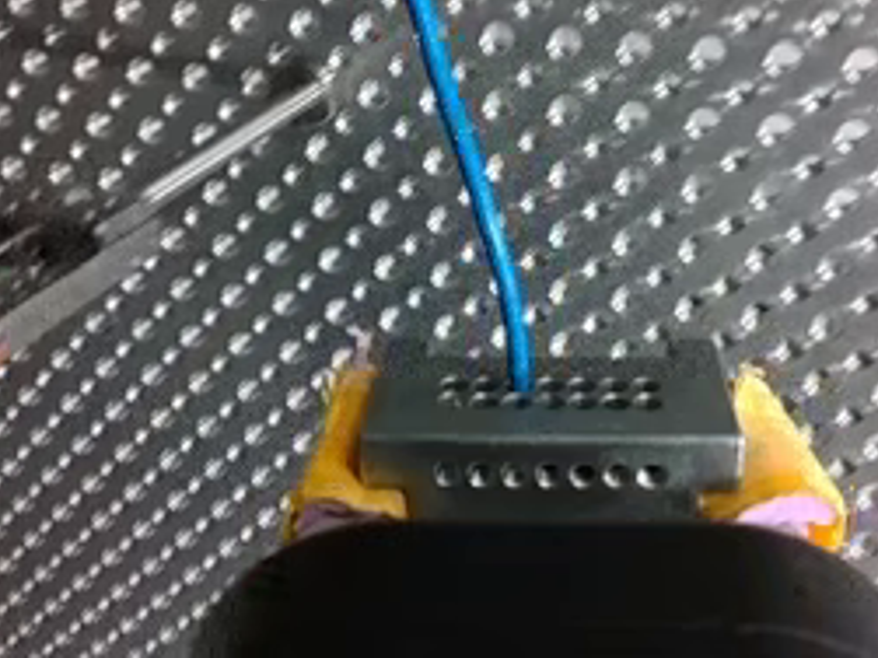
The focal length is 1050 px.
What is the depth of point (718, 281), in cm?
31.6
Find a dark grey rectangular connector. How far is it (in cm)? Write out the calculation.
Position in the image: (596, 449)
Opposite edges: (365, 430), (736, 430)
Size in pixels = 736 - 365 = 371 px
Real size ~ 3.9 cm
Depth = focal length * real size / size in pixels = 1050 * 3.9 / 371 = 11.0 cm
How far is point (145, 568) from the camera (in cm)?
45.2
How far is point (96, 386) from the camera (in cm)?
41.3
